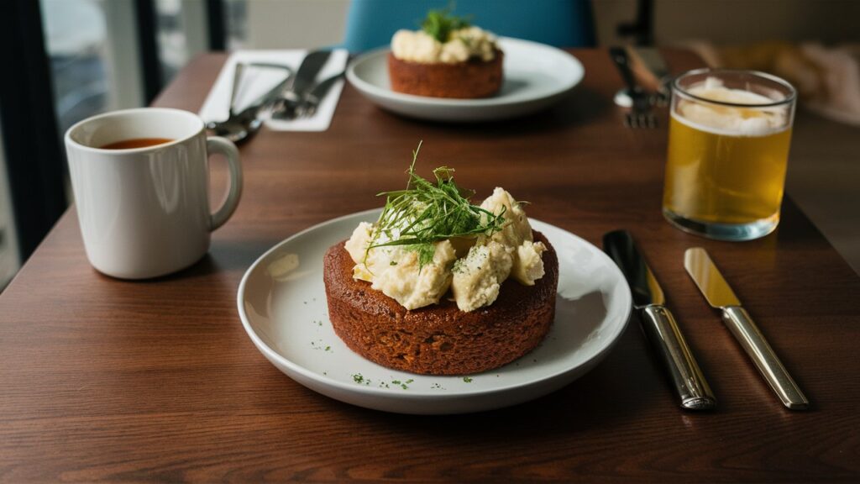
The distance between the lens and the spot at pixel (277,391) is 676 millimeters.
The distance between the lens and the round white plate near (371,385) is 663 millimeters.
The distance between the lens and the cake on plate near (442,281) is 659 millimeters.
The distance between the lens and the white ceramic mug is 762 millimeters.
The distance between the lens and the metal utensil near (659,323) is 719 millimeters.
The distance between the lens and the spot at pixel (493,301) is 665 millimeters.
